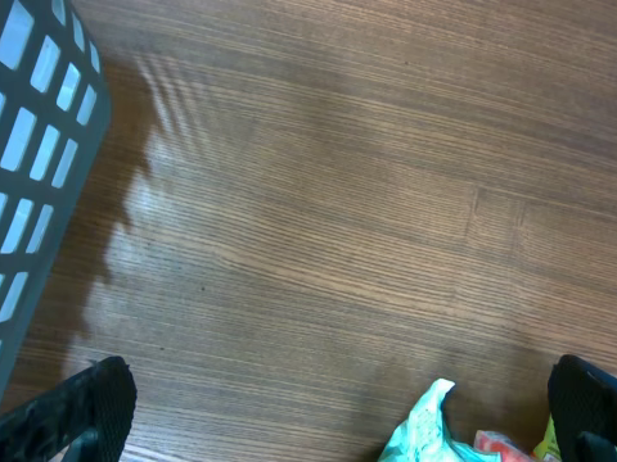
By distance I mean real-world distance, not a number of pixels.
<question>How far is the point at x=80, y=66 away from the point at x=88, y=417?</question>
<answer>20.1 cm</answer>
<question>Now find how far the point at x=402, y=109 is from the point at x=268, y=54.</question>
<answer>10.3 cm</answer>
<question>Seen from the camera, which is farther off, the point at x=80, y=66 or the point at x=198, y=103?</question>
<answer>the point at x=198, y=103</answer>
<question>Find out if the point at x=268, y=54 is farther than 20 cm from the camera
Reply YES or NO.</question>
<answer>YES</answer>
